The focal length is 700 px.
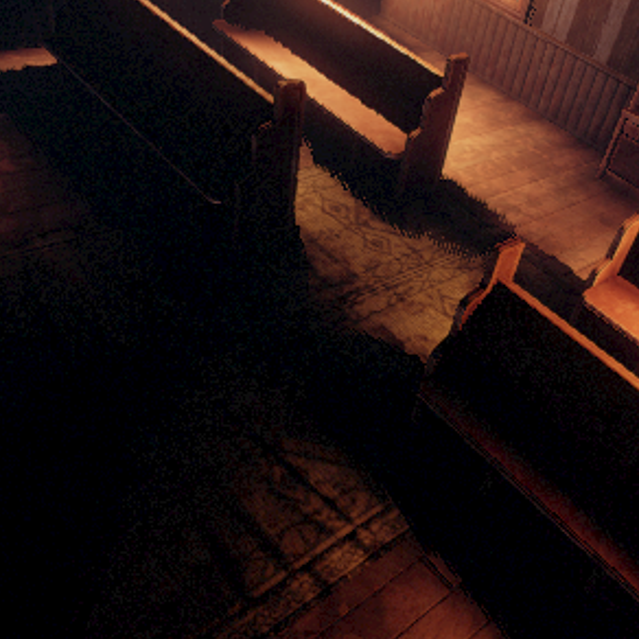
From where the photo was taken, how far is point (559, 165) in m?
7.56

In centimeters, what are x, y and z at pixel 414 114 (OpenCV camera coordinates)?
(92, -186, 646)

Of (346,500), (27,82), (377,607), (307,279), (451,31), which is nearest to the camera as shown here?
(377,607)

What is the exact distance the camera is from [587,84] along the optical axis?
782 cm

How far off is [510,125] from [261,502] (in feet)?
19.4

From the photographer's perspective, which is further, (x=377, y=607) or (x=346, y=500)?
(x=346, y=500)

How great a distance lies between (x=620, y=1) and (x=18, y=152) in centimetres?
606

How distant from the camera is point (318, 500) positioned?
3.99 metres

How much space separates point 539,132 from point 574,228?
79.2 inches

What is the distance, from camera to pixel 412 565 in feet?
12.3

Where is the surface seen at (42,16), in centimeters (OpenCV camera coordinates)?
(-265, -299, 775)

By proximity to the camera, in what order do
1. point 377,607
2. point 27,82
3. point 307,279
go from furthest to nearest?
point 27,82 > point 307,279 > point 377,607

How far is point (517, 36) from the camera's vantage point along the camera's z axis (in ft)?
27.5

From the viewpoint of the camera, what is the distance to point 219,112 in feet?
19.2

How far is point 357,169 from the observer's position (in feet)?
22.4

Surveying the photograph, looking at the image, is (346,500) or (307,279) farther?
(307,279)

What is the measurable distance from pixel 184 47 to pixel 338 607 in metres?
4.46

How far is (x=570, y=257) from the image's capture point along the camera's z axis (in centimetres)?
618

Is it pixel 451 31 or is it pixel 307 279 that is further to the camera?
pixel 451 31

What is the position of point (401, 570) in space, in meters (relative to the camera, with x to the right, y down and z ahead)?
(0.47, 1.37, 3.74)

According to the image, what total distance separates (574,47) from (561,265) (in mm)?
3289

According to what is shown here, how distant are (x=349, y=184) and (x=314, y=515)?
3.58 m

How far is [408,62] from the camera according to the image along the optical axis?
249 inches
